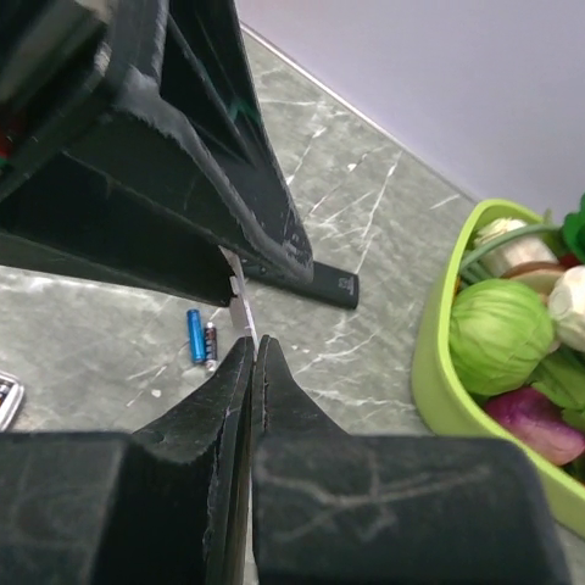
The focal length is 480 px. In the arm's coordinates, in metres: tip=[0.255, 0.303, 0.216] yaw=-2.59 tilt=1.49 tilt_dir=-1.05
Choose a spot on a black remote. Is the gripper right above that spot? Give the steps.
Black remote: at (333, 287)
Spot straight below the gripper: (165, 489)
Gap right in the image ≈ 0.125 m
Gap up in the image ≈ 0.180 m
Image right, in the arm's axes = (cos(yaw), sin(yaw)) = (cos(-2.59), sin(-2.59)) = (-0.852, -0.524)
Image up, in the arm's axes = (-sin(yaw), cos(yaw)) = (0.524, -0.852)
Move = gap right * image right + gap up * image up = 0.125 * (-0.852, -0.524) + 0.180 * (0.524, -0.852) = (-0.012, -0.219) m
Target = tip + move = (0.255, 0.303) + (-0.012, -0.219) = (0.243, 0.084) m
Length of the move = sqrt((-0.012)^2 + (-0.219)^2) = 0.219 m
Lined up (within 0.02 m)? 0.219 >= 0.02, so no
